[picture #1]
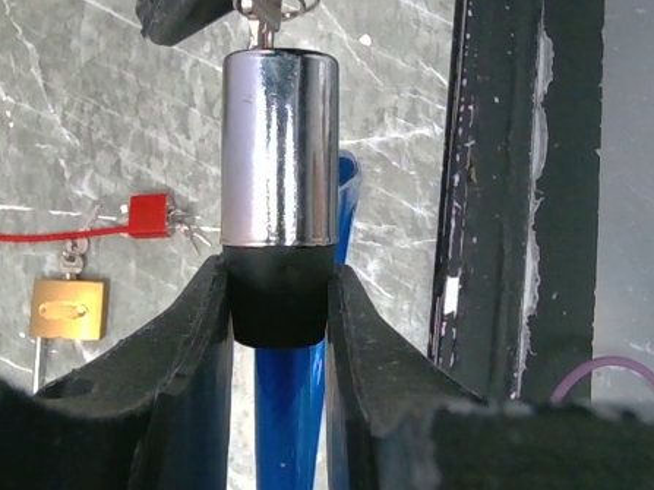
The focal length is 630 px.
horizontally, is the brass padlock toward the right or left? Left.
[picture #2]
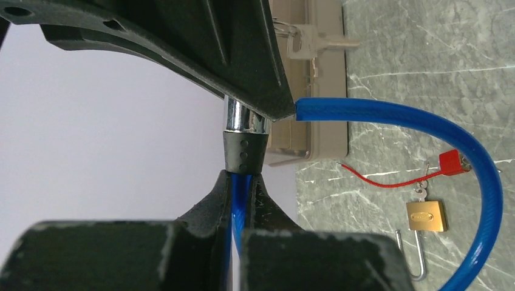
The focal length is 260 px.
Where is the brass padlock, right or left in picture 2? Right.
